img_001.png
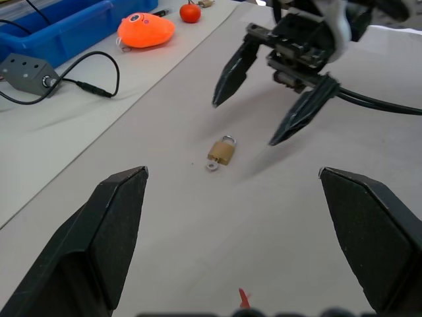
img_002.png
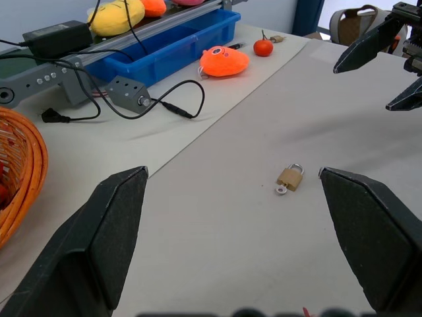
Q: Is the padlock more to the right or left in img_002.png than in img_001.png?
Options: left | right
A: right
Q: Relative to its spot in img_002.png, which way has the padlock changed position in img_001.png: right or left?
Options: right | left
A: left
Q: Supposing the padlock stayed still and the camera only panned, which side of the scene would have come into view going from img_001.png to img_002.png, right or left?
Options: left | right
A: left
